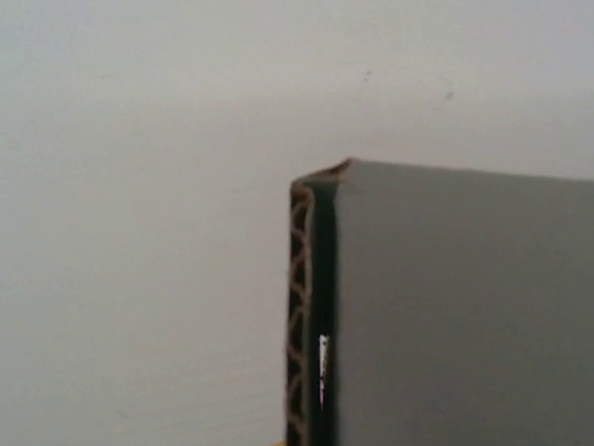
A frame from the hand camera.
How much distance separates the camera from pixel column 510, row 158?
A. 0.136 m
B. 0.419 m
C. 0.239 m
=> C
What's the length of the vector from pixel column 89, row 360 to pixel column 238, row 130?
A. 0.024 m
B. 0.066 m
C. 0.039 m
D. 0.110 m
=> D
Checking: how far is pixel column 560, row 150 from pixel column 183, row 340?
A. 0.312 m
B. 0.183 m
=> B
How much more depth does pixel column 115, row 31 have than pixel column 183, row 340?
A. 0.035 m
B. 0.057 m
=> B
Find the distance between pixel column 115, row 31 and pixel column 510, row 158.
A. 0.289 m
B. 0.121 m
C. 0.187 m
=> C
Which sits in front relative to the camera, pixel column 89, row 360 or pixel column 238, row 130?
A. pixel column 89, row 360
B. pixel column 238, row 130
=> A
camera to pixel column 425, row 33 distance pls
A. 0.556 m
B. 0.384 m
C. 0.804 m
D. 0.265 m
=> D
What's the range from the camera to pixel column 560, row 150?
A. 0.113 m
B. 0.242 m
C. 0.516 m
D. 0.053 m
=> B
